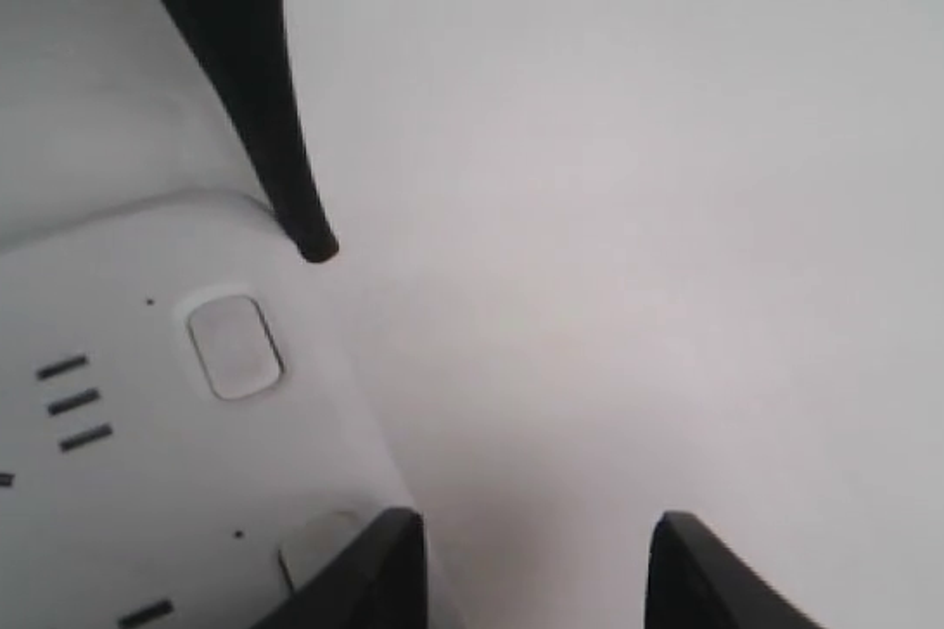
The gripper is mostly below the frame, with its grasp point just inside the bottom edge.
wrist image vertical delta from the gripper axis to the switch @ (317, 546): Up by 0.6 cm
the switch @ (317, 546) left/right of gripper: Left
